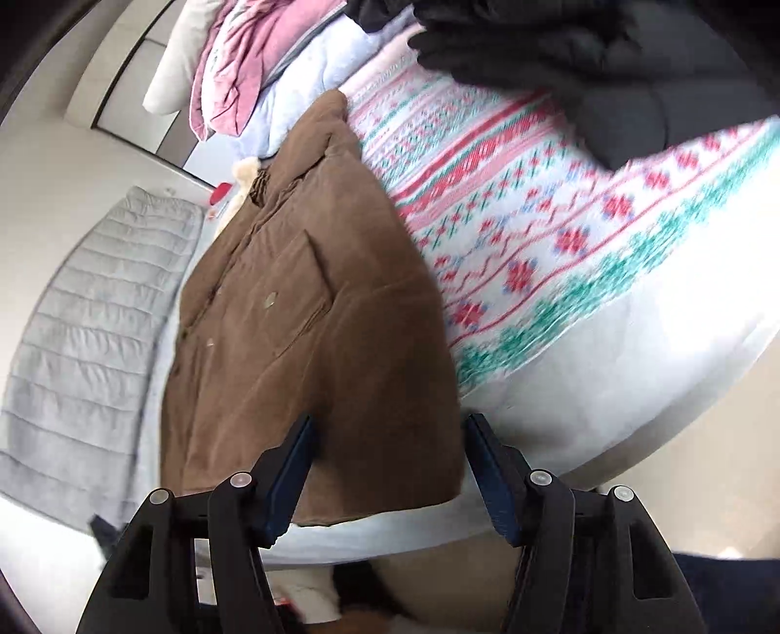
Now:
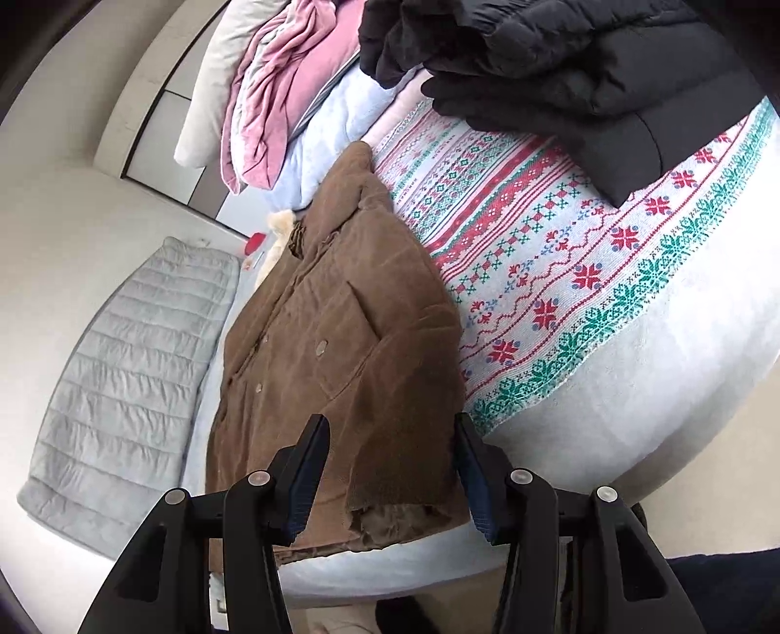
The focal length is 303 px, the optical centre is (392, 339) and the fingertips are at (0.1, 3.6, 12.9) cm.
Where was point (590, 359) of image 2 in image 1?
[568, 334]
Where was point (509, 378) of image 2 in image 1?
[473, 345]
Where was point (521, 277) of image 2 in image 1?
[494, 234]
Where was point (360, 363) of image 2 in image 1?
[308, 318]
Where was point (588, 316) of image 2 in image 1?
[569, 285]
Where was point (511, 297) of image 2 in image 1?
[481, 254]
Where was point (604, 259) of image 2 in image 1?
[592, 225]
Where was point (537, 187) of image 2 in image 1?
[522, 143]
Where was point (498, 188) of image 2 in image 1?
[477, 142]
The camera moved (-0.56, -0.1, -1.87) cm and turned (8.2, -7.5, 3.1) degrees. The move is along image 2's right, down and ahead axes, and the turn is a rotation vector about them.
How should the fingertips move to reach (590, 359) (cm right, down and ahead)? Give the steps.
Same point in image 1: (568, 334)
Lens distortion: too large to triangulate
Depth by eye ≈ 11.1 cm
Right of the camera ≈ 8.6 cm
Down from the camera ≈ 0.8 cm
From the fingertips = (right, down, depth) - fingertips = (8.6, 0.8, 11.1) - (0.1, 3.6, 12.9) = (8.5, -2.8, -1.8) cm
Between the fingers? no
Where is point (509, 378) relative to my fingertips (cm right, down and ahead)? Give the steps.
Same point in image 1: (473, 345)
Lens distortion: too large to triangulate
Depth by eye ≈ 13.7 cm
Right of the camera ≈ 5.6 cm
Down from the camera ≈ 1.9 cm
From the fingertips = (right, down, depth) - fingertips = (5.6, 1.9, 13.7) - (0.1, 3.6, 12.9) = (5.5, -1.7, 0.8) cm
Between the fingers? no
